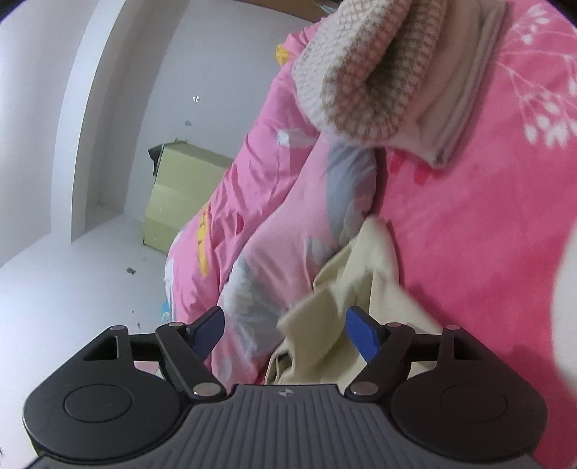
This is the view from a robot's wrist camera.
viewer distance to the spot at x=412, y=232 ... 255 mm.
which nearer the folded knitted sweater @ x=364, y=68 or the yellow-green box @ x=180, y=194 ... The folded knitted sweater.
the spot at x=243, y=149 depth value ... 611 mm.
